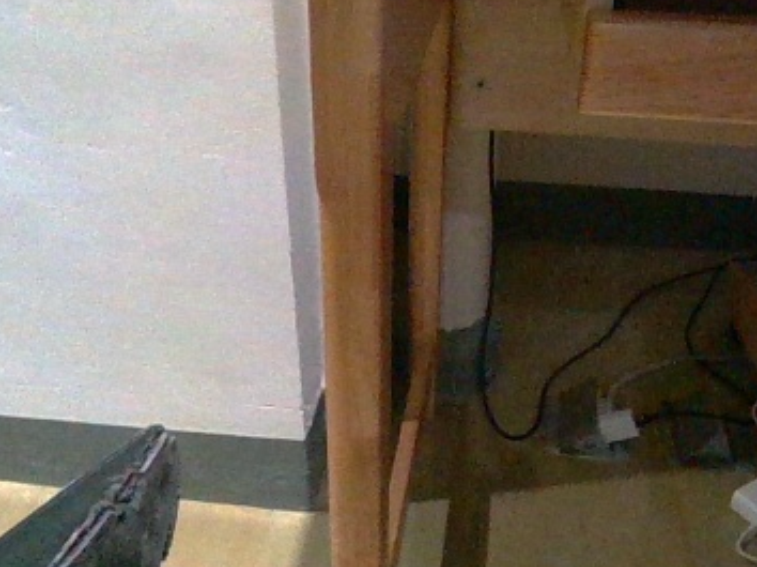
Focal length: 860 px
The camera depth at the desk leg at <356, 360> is 531 millimetres.
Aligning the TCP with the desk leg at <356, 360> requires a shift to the left.
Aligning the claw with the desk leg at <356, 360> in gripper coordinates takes 60 millimetres to the left and 236 millimetres down.
